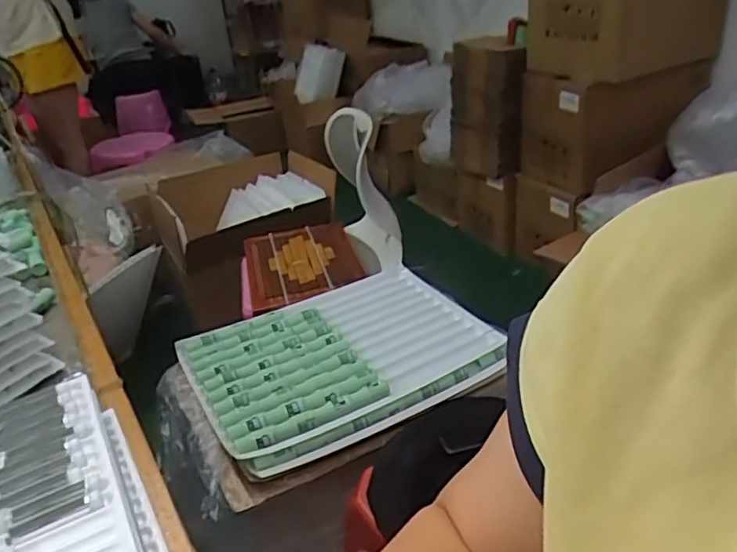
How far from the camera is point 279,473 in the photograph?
0.820 m

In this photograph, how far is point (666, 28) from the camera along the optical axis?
171.6 centimetres

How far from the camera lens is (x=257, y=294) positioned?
1.290m

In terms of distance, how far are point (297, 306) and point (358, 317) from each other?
0.117 metres

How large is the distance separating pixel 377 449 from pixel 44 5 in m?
1.996

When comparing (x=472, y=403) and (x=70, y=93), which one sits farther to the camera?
(x=70, y=93)

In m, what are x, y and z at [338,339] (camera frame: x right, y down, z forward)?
(-0.049, 0.103, 1.006)

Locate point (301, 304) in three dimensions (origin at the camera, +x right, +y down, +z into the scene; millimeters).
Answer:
(-122, 52, 1124)

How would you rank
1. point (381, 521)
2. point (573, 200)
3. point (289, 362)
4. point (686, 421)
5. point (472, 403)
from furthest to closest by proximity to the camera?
point (573, 200), point (289, 362), point (472, 403), point (381, 521), point (686, 421)

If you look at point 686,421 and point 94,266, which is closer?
point 686,421

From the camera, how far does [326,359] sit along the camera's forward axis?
3.146ft

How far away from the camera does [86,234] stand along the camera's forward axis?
1.732 meters

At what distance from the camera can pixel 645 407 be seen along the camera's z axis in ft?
0.725

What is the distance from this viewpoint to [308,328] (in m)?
1.038

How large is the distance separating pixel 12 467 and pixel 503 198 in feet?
6.556

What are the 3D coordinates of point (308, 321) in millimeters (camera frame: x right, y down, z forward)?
(-102, 78, 1059)

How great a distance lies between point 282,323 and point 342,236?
0.524 metres

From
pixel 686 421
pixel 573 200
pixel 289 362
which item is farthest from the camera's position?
pixel 573 200

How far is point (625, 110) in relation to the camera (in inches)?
72.00

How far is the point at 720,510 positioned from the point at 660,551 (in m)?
0.027

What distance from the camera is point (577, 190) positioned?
2.021 m

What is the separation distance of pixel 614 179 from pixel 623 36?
382 mm

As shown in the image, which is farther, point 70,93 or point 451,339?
point 70,93
